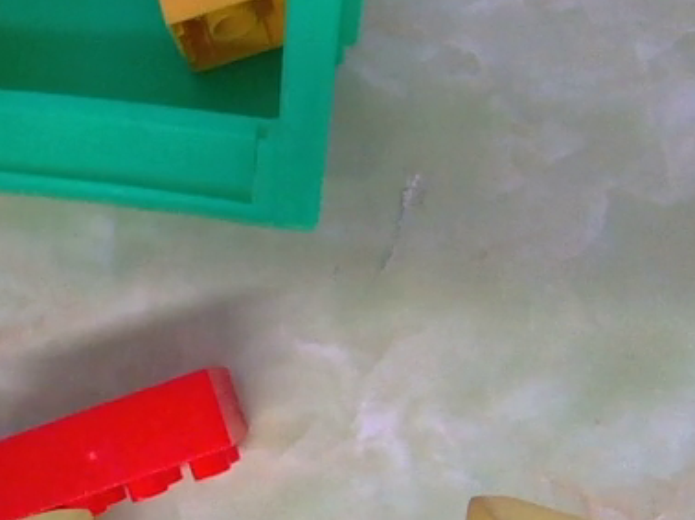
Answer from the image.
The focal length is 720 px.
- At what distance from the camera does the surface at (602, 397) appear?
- around 19.5 centimeters
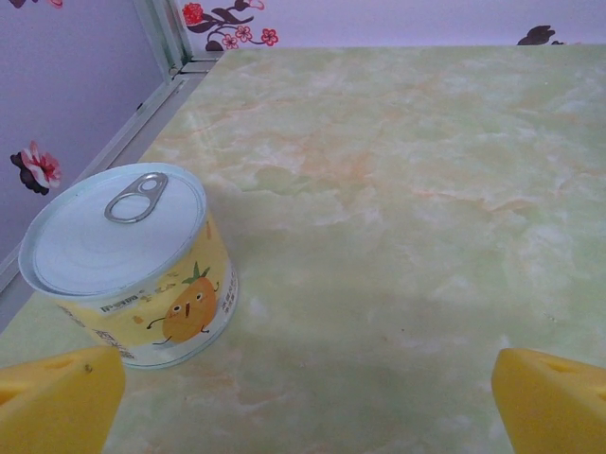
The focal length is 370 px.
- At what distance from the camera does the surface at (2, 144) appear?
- around 28.0 centimeters
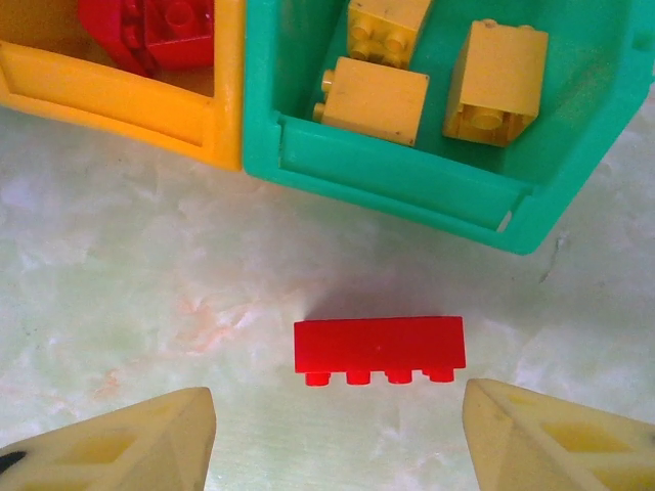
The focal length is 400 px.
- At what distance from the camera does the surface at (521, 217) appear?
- around 14.4 centimeters
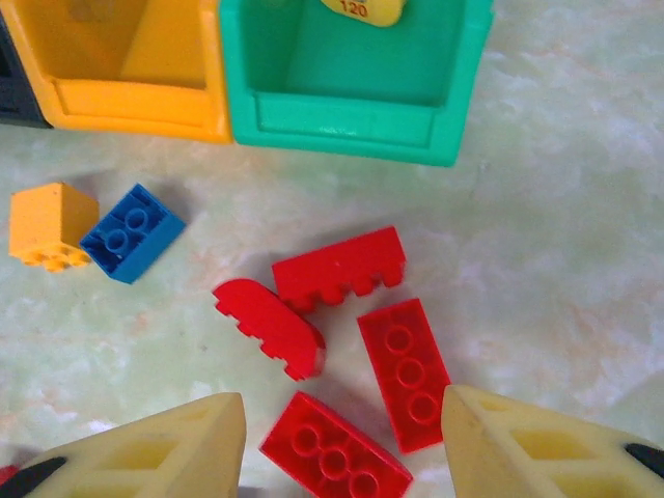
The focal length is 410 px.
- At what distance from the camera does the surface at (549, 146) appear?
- around 23.1 centimeters
